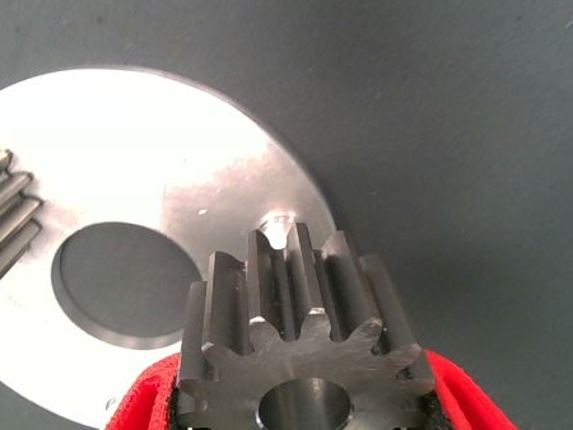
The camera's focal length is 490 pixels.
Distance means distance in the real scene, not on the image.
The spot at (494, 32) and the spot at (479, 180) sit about 40 millimeters from each other.
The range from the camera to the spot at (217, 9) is 126 millimeters.
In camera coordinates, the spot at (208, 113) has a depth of 132 millimeters.
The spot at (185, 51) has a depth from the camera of 130 millimeters.
